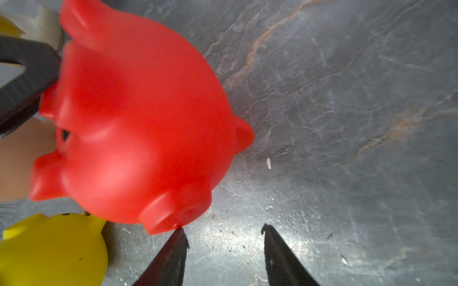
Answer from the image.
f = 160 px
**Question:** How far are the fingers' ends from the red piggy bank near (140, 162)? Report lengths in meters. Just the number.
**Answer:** 0.063

